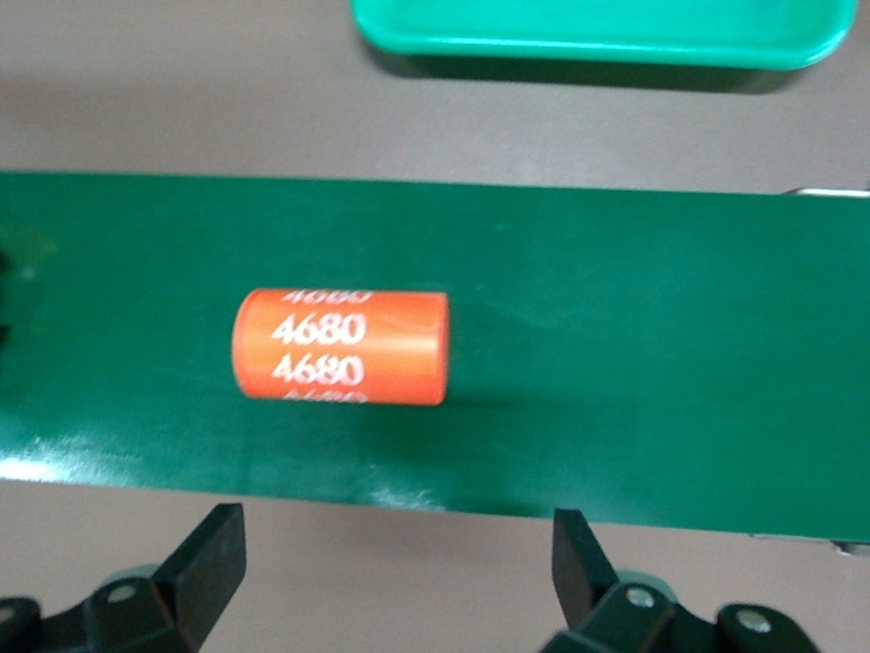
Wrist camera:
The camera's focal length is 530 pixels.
Question: What is the separation between the fingertips and the orange cylinder? Measure in millimetres. A rough figure will do. Say it as you would aloud.
Answer: eighty-seven millimetres

